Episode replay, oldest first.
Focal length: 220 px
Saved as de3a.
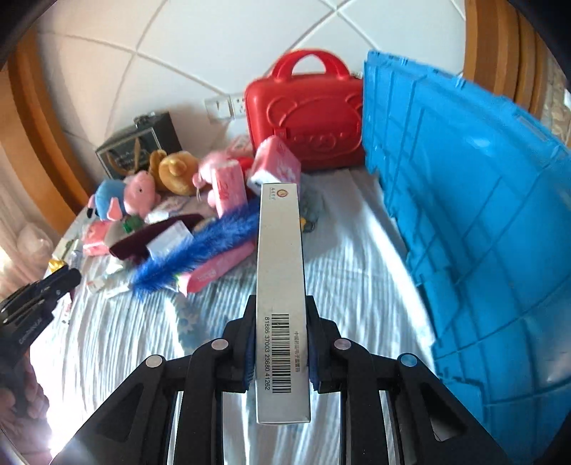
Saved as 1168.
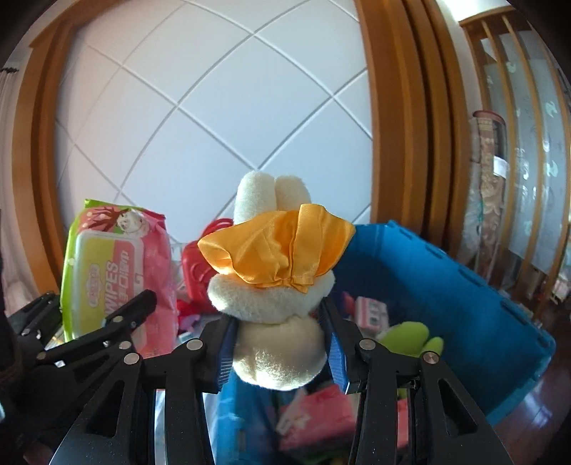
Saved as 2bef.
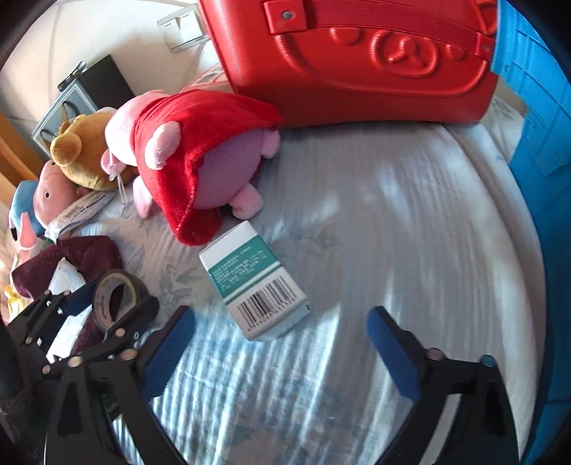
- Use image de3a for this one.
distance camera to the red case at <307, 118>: 38.4 cm
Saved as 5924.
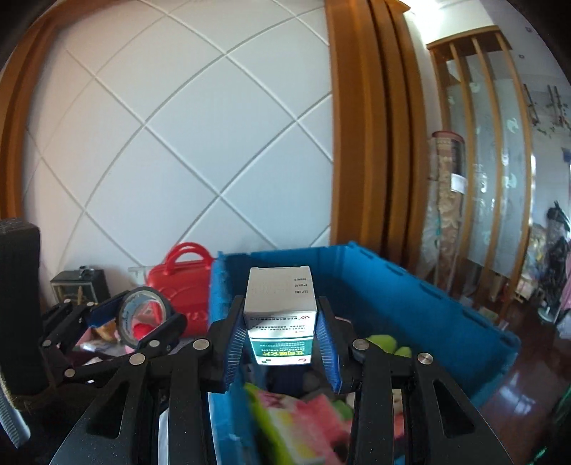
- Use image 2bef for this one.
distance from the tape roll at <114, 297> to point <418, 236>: 21.7 cm
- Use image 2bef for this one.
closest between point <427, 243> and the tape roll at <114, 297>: Point <427, 243>
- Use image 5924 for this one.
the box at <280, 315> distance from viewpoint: 10.8 cm
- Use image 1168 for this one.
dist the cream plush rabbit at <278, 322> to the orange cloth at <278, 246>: 3.8 cm
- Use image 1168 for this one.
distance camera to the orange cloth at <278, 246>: 10.8 cm
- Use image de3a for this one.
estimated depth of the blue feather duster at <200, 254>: 33.1 cm
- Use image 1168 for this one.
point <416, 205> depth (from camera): 69.0 cm
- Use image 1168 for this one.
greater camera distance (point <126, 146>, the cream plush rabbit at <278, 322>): Point <126, 146>
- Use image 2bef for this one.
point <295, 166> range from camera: 15.4 cm
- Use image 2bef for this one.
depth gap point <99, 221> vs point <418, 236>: 6.9 cm
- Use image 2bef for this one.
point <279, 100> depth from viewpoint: 14.0 cm
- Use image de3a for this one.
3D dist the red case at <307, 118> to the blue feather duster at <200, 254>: 32.2 cm
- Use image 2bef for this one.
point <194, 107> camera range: 9.8 cm
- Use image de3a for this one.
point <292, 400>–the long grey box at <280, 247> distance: 7.9 cm
